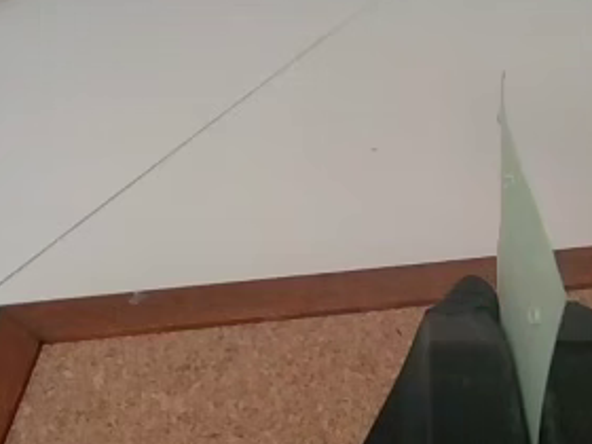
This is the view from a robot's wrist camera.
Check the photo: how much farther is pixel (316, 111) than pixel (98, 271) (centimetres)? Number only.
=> 8.6
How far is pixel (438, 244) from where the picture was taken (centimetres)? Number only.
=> 28.0
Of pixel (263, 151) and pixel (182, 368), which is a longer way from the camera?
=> pixel (263, 151)
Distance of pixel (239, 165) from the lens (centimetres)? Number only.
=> 34.9
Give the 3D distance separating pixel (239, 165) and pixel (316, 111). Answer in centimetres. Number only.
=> 5.5
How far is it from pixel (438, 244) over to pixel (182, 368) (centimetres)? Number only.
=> 9.7
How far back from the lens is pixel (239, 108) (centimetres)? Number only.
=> 39.6
